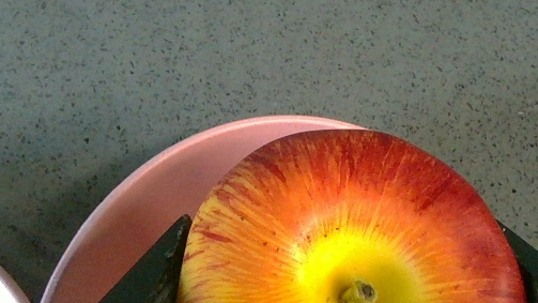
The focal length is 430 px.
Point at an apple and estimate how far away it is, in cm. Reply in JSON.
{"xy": [347, 259], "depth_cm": 7.4}
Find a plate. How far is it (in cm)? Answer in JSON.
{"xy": [76, 286], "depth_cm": 10.6}
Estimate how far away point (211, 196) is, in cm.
8.1
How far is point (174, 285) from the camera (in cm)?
7.5
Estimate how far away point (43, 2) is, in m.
0.233
